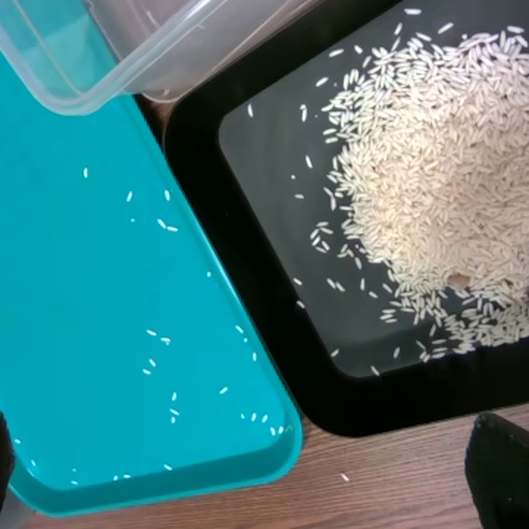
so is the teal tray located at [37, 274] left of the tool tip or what Yes
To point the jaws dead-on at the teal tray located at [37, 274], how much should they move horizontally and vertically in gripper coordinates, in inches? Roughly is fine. Shift 6 in left and 3 in down.
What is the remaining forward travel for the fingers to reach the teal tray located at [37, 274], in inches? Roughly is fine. Looks like 9 in.
